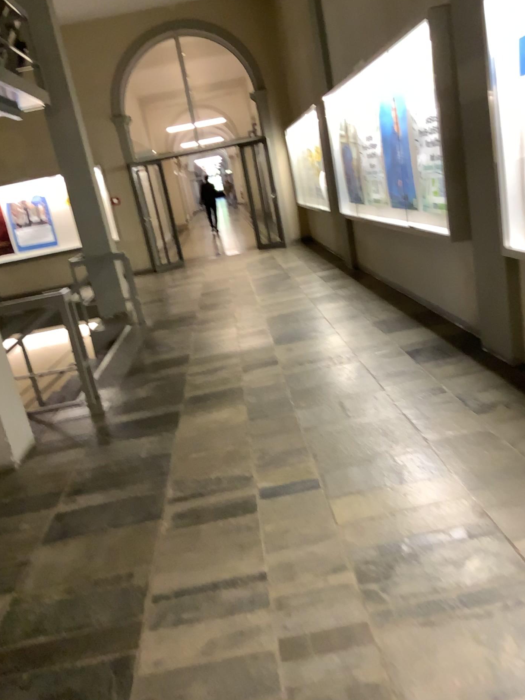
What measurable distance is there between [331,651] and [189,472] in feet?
4.97

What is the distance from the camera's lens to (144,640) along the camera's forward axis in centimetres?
202

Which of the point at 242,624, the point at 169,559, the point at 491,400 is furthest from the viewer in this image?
the point at 491,400

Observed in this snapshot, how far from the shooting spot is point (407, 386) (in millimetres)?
3796

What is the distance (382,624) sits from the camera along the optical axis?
1.89 meters

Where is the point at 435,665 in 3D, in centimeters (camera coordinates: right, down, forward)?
(49, 90, 170)

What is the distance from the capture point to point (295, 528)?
2498 millimetres

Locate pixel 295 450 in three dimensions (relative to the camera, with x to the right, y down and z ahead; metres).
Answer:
(0.18, 0.54, 3.22)

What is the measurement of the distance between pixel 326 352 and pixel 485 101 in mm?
2134

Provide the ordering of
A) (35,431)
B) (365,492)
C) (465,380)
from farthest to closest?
(35,431)
(465,380)
(365,492)

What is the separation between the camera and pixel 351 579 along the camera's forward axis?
6.97ft

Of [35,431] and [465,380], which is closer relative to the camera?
[465,380]

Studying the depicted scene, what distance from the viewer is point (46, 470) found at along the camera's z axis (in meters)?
3.58

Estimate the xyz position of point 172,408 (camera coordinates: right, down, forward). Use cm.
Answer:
(-64, 42, 423)

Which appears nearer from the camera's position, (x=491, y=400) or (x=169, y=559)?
(x=169, y=559)

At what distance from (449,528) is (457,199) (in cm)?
244

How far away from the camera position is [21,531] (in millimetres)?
2927

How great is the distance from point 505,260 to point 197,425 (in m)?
2.13

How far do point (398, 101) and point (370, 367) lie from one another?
221 centimetres

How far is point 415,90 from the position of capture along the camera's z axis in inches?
176

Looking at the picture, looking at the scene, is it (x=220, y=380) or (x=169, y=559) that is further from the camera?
(x=220, y=380)

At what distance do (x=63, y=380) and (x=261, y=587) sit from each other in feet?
10.5

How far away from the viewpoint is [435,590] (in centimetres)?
200
